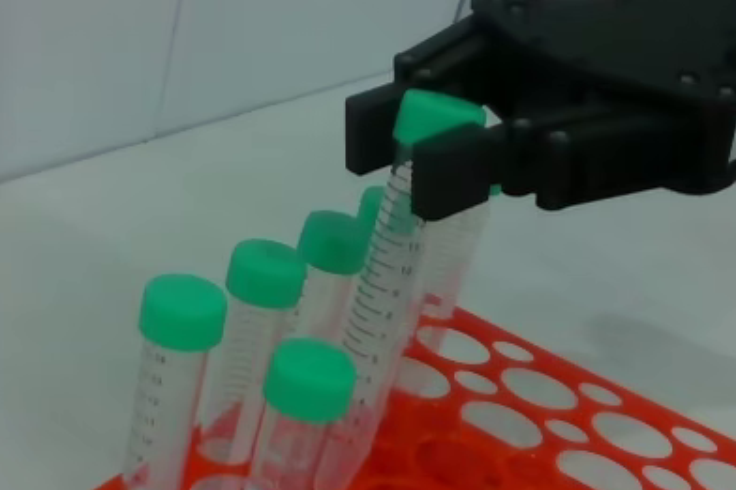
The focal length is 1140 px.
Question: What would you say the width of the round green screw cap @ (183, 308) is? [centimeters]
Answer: 1.9 cm

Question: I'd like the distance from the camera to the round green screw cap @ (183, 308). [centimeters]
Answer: 25.9 cm

